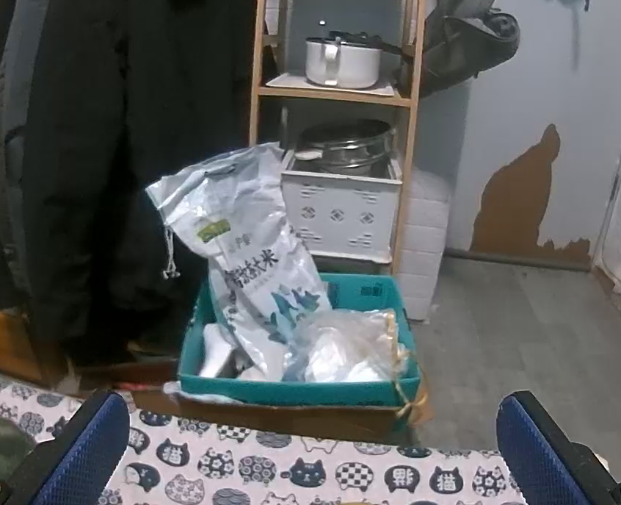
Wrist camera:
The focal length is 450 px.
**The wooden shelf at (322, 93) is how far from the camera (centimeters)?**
77.7 cm

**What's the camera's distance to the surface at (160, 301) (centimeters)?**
76.1 cm

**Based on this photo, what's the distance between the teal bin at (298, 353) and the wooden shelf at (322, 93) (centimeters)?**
45.0 cm

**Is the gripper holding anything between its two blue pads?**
No, nothing appears to be held

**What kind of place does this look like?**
A cluttered room in a home

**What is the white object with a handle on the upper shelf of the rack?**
A cooking pot

